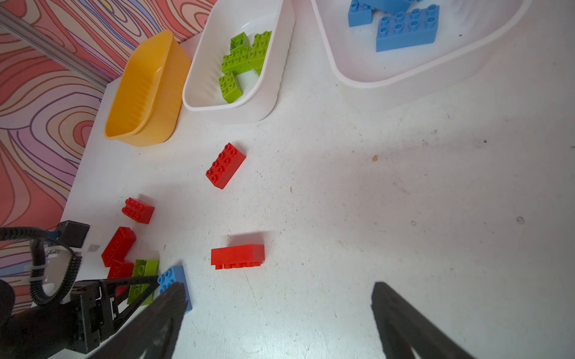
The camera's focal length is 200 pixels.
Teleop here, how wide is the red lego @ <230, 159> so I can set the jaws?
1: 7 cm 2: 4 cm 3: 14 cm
2
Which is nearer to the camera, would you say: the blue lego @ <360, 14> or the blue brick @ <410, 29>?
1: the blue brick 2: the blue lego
1
